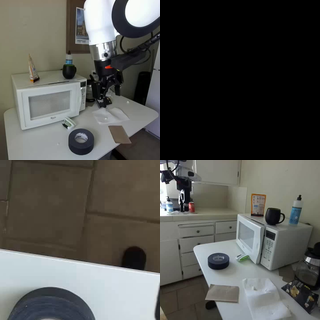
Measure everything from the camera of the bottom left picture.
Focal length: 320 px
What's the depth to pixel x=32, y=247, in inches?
About 54.1 in from the camera.
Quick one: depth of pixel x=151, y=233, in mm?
1372 mm.
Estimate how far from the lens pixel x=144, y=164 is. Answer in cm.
Pixel x=144, y=164 sits about 132.5 cm away.
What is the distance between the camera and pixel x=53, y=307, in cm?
I'd say 50.7 cm.
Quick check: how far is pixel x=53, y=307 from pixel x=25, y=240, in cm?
About 88.8 cm, straight-line.
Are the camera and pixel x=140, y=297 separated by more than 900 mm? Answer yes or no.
No.
